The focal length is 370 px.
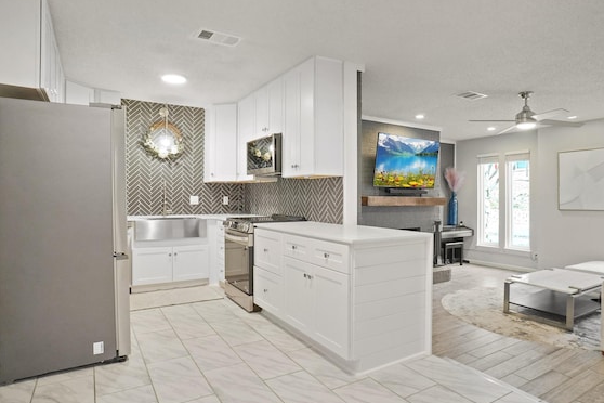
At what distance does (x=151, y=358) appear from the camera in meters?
2.68

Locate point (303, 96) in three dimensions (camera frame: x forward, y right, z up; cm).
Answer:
(349, 2, 98)

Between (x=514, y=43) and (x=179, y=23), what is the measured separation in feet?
8.57

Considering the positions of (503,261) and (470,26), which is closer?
(470,26)

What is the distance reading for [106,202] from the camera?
2.53m

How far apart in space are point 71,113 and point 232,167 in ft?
9.12

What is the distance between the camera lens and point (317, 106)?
3384 mm

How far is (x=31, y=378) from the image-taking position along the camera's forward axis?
235 centimetres

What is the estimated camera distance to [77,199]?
8.06 ft

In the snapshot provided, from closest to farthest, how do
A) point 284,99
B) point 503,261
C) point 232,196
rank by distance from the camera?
point 284,99 < point 232,196 < point 503,261

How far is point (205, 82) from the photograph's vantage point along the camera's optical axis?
4178 millimetres

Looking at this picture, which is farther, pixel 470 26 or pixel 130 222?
pixel 130 222

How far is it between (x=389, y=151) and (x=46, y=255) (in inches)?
185

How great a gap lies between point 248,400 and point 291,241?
1257 mm

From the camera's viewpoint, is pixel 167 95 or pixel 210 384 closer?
pixel 210 384

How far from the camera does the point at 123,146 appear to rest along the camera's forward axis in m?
2.65

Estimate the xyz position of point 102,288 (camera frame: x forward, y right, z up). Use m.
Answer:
(2.52, -1.34, -0.59)

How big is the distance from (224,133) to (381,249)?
3348 millimetres

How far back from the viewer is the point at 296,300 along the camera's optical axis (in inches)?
116

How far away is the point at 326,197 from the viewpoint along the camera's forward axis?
3.82 m

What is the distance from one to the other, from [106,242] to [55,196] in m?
0.42

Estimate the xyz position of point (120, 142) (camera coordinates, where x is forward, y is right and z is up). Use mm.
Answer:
(2615, -1257, 408)

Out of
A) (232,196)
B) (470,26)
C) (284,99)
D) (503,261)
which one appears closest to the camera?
(470,26)
